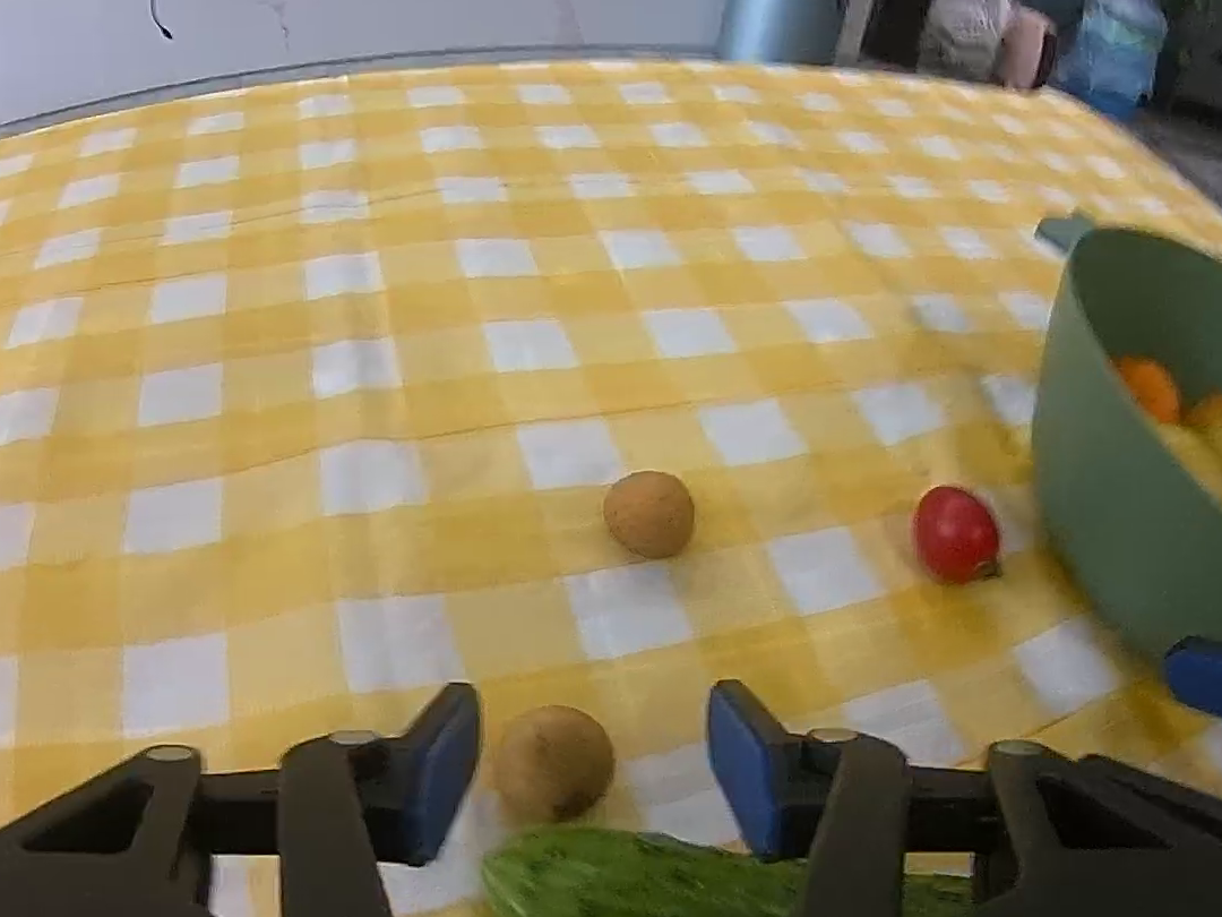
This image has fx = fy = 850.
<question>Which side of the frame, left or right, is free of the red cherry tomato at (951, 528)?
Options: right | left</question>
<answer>left</answer>
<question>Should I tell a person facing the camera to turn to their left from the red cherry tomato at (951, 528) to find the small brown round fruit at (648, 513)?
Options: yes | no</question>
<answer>no</answer>
